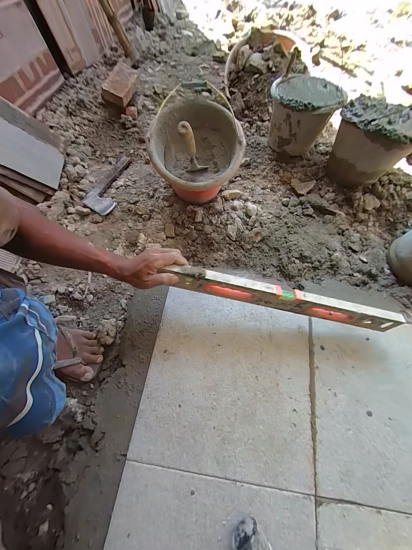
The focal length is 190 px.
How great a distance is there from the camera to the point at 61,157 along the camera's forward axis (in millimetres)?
696

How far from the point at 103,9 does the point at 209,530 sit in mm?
2022

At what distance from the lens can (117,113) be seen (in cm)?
85.5

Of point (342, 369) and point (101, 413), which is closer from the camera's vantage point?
point (101, 413)

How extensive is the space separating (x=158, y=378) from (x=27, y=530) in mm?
383

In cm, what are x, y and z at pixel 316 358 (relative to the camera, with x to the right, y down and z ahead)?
(28.4, 21.5, 47.6)

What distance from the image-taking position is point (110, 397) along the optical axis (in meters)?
0.438

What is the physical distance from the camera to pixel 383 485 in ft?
1.291

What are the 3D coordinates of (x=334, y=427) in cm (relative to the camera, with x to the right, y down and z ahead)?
(29.6, 35.0, 42.6)

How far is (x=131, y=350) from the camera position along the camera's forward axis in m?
0.472

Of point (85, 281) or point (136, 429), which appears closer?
point (136, 429)

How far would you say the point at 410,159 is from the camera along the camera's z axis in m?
0.873

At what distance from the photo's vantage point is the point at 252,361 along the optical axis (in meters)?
0.466

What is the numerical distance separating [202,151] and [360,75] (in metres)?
1.393

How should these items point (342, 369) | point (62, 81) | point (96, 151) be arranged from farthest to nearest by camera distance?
point (62, 81) → point (96, 151) → point (342, 369)

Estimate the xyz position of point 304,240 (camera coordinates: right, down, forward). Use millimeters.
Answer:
(348, -122, 653)

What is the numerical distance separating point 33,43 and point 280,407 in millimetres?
1533

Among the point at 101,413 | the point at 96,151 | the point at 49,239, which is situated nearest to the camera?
the point at 49,239

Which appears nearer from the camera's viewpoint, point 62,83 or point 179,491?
point 179,491

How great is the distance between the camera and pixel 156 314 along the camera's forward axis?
503 millimetres

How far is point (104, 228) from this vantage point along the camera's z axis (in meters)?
0.654

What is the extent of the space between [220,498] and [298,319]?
422mm

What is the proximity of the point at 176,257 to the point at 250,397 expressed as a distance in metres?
0.370
